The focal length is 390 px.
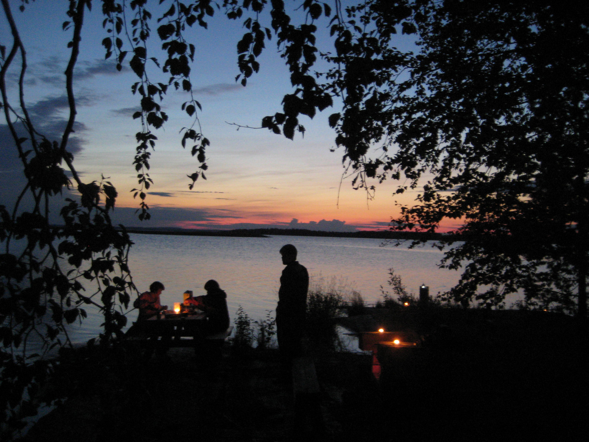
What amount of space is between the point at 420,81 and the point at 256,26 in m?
3.42

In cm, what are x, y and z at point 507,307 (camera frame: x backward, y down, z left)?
(-1510, 338, -833)

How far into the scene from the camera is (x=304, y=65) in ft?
6.17

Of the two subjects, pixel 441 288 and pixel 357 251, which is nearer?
pixel 441 288

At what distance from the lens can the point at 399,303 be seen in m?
14.0

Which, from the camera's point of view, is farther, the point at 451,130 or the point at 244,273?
the point at 244,273

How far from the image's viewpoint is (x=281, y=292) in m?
4.71

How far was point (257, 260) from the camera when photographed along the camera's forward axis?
1529 inches

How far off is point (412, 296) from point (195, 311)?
24.7 ft

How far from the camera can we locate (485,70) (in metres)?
4.43

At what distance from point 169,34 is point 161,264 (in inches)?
1193

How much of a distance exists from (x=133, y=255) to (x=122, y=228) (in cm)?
4004

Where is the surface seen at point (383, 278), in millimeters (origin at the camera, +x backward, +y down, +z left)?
(-27031, 3996, -6202)

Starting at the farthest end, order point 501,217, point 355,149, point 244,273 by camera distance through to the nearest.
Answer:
1. point 244,273
2. point 501,217
3. point 355,149

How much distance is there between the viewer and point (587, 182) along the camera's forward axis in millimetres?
3811

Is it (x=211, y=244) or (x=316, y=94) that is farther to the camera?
(x=211, y=244)

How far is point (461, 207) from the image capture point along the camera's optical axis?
14.0ft

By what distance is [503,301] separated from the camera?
452 cm

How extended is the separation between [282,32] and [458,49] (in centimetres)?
340

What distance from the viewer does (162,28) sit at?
217 cm

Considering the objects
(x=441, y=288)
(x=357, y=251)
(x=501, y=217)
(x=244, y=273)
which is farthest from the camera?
(x=357, y=251)

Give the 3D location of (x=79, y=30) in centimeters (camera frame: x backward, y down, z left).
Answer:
(-188, -93, 105)

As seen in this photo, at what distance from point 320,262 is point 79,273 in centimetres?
3604
